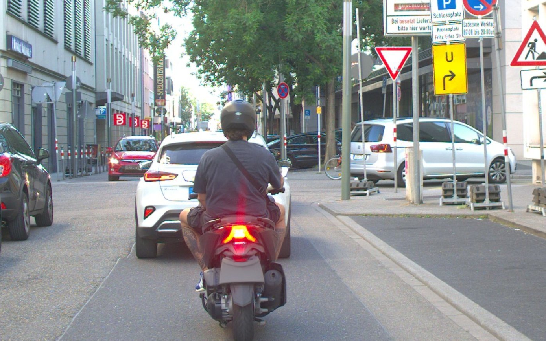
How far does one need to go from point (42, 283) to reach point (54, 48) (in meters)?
41.8

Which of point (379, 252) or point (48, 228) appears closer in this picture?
point (379, 252)

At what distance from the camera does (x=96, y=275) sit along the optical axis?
14071 mm

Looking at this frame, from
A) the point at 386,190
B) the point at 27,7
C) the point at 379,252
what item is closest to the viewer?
the point at 379,252

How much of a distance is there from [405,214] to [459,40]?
3.33 metres

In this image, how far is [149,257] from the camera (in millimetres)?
15565

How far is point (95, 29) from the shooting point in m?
72.8

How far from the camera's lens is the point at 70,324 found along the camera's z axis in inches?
421

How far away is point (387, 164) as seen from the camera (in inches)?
1285

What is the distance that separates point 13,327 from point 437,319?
3431 millimetres

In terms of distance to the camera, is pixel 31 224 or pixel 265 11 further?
pixel 265 11

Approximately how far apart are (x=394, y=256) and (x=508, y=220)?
165 inches

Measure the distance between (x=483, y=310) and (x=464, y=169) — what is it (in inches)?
891

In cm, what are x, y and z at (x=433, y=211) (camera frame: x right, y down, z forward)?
(273, 69, 2292)

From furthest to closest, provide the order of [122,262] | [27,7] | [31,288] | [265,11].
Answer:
[27,7], [265,11], [122,262], [31,288]

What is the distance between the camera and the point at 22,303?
11.9 metres

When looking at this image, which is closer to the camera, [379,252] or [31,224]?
[379,252]

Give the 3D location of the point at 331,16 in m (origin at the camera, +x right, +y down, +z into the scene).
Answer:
(1.84, -4.81, 42.21)

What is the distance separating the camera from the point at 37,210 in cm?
1900

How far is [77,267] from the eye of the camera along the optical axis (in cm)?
1499

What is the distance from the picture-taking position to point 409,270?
591 inches

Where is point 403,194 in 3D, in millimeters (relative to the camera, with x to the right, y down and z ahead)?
(2794, 513, 28855)

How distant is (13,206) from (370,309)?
7.43 meters
